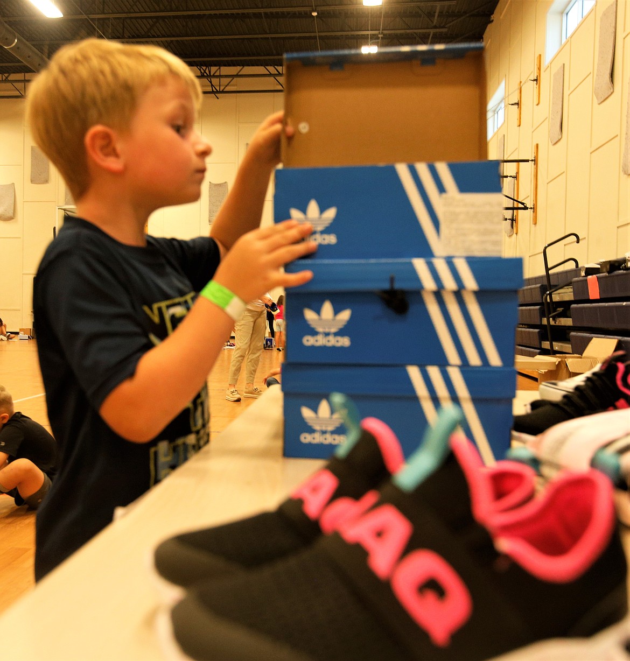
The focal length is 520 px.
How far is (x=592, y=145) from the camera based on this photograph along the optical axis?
14.9ft

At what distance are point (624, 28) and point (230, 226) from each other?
4.28 meters

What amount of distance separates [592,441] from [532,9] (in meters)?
7.01

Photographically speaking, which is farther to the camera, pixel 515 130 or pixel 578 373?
pixel 515 130

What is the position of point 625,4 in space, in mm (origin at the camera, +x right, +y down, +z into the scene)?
(2277, -2387, 3838)

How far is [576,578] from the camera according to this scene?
0.93 feet

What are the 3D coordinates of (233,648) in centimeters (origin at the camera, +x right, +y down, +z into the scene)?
(-4, 17, 28)

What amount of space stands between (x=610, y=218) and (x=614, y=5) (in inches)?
62.8

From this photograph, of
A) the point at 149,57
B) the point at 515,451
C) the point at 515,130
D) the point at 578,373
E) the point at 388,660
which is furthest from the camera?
the point at 515,130

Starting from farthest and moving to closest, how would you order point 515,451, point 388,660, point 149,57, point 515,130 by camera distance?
1. point 515,130
2. point 149,57
3. point 515,451
4. point 388,660

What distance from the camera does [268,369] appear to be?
6262 mm

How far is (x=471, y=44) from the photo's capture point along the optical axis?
2.37 ft

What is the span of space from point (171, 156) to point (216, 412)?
3.00 metres

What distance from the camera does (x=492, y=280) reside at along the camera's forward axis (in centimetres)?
65

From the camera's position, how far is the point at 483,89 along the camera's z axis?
2.54ft

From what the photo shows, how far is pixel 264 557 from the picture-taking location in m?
0.37

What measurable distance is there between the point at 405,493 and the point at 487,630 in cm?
8

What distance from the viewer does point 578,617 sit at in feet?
0.93

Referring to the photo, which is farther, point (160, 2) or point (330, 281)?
point (160, 2)

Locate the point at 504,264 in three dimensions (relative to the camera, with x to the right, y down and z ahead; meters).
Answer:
(0.24, -0.08, 0.65)

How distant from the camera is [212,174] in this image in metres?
10.2

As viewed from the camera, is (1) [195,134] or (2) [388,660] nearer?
(2) [388,660]

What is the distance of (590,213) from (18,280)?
10470 millimetres
